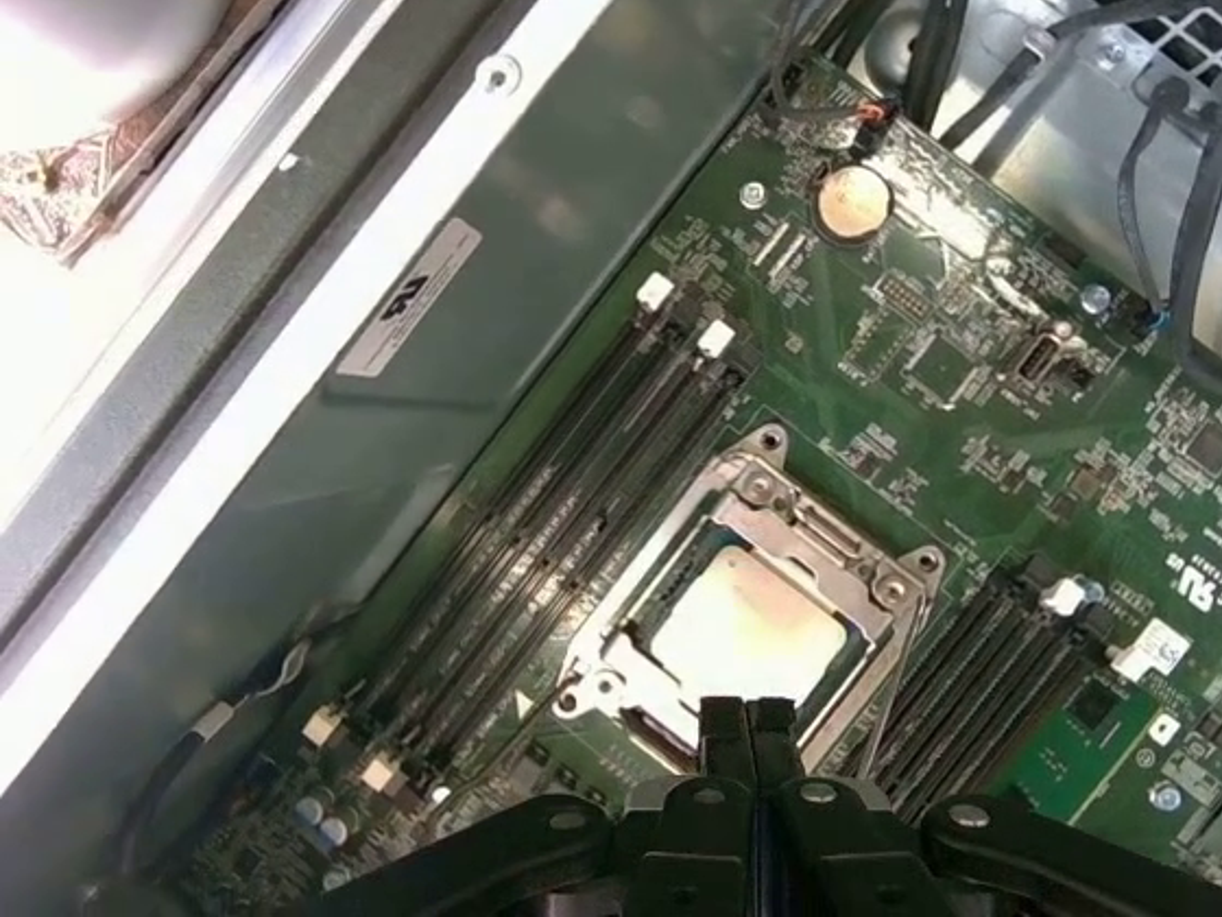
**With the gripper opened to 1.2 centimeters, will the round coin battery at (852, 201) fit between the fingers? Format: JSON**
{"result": false}

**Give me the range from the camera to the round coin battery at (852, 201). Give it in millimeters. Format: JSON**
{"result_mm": 239}

